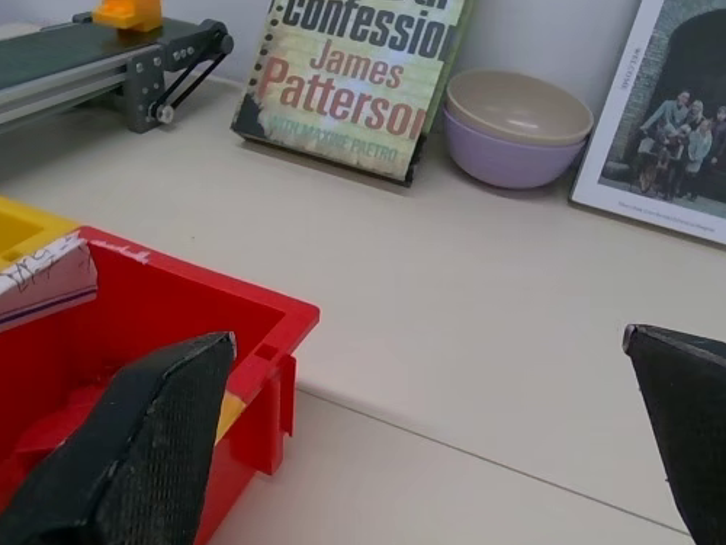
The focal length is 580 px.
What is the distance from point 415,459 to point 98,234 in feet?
0.584

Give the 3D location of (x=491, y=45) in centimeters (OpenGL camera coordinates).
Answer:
(12.7, 22.4, -57.0)

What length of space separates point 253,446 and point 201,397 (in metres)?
0.151

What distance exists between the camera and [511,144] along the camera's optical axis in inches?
19.04

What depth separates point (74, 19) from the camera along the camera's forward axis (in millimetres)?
547

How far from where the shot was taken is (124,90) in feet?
1.661

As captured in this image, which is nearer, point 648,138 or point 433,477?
point 433,477

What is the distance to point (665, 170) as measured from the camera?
19.37 inches

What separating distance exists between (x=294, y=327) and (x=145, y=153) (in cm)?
34.7

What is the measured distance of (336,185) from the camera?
49.8 centimetres

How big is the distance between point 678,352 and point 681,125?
0.476 m

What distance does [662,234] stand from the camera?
50.3cm

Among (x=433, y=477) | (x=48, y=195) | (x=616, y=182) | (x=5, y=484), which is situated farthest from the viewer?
(x=616, y=182)

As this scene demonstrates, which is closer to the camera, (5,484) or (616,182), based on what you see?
(5,484)

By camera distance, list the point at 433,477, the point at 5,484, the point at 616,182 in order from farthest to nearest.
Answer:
the point at 616,182
the point at 433,477
the point at 5,484

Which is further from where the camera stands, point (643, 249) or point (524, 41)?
point (524, 41)

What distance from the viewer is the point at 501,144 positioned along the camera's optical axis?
48.6cm

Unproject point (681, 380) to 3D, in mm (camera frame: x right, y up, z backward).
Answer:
(48, -16, -84)

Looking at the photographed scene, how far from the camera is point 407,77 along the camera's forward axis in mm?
487

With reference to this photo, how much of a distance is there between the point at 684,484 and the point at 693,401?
13mm

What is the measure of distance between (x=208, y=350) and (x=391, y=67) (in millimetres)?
444

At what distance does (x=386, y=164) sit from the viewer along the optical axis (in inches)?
19.13

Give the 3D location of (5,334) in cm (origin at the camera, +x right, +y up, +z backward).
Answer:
(-13.8, -2.4, -21.9)
